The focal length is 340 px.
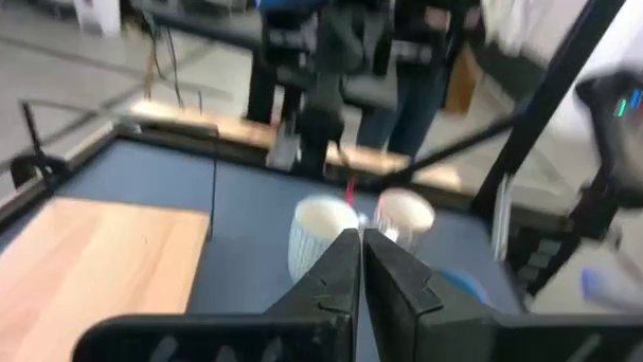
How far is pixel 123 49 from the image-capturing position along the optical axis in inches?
126.81

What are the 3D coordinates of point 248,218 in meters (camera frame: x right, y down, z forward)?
(-0.115, 0.060, 0.546)

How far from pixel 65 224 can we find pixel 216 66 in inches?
125.03

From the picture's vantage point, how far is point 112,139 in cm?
63.2

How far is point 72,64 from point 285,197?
118.69 inches

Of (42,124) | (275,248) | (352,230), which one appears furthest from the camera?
(42,124)

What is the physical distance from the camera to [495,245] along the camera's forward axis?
2.027ft

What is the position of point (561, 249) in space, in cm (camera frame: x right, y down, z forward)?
(51.3, 14.6, 71.1)

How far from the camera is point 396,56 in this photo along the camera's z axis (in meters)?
0.364

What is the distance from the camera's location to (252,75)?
1005 millimetres

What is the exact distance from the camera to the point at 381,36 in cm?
33.4

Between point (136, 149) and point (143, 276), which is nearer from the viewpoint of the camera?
point (143, 276)

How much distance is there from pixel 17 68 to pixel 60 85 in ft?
1.256

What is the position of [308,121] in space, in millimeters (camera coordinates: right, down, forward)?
(-22, -104, 599)

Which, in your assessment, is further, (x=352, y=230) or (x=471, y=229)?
(x=471, y=229)

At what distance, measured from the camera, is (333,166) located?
702mm

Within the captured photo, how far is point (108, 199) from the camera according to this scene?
51.2 cm

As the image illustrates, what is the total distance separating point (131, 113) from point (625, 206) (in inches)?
39.40

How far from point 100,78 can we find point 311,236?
2932mm

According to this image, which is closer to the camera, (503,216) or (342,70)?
(342,70)

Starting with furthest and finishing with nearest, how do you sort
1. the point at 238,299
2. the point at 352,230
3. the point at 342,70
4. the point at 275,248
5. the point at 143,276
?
the point at 275,248, the point at 238,299, the point at 143,276, the point at 342,70, the point at 352,230

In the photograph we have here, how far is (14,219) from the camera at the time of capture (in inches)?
17.38

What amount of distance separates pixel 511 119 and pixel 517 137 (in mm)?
37
